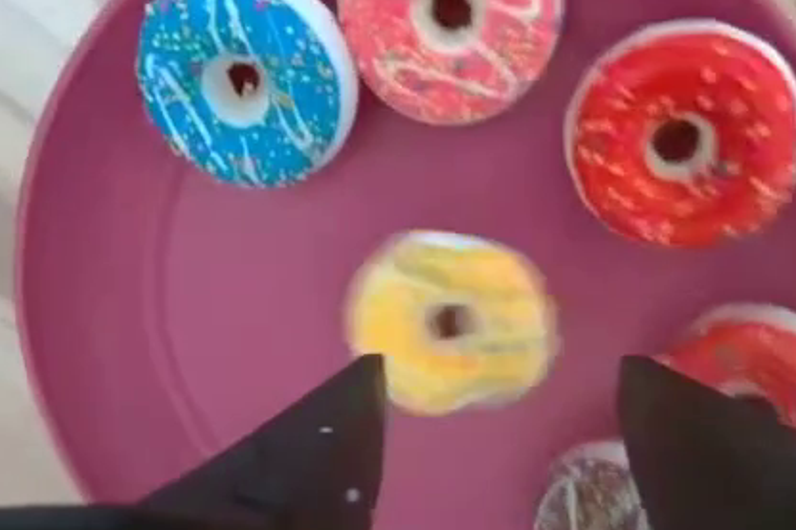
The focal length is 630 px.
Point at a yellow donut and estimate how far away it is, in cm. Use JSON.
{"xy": [448, 301], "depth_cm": 14.1}
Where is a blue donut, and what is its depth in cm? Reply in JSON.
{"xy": [245, 64], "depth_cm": 13.1}
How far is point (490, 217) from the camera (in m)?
0.155
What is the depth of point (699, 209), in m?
0.132
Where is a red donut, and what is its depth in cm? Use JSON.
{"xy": [687, 115], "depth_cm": 12.7}
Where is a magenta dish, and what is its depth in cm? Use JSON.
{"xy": [184, 272], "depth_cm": 16.5}
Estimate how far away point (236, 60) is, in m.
0.130
